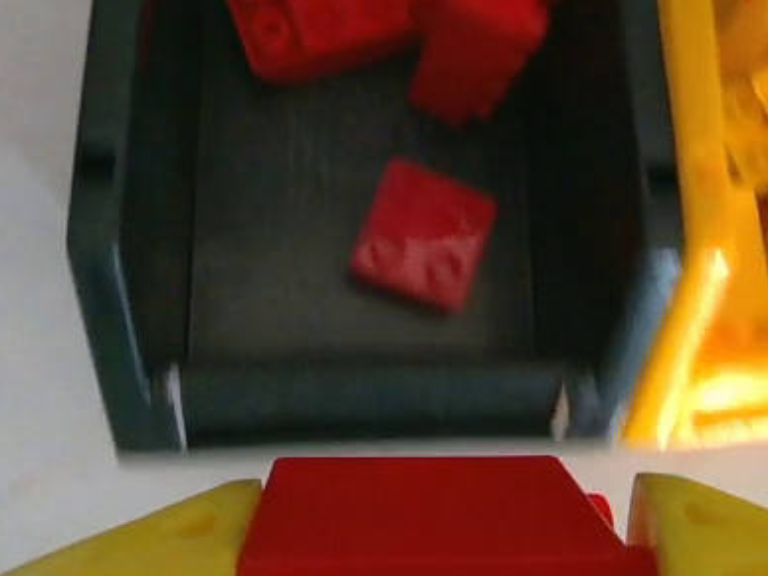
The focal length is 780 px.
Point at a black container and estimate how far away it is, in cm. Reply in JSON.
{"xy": [222, 194], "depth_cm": 22.3}
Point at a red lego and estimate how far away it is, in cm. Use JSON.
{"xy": [327, 6], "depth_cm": 22.0}
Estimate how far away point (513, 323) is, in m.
0.228
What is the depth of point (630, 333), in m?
0.172
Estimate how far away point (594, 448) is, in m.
0.227
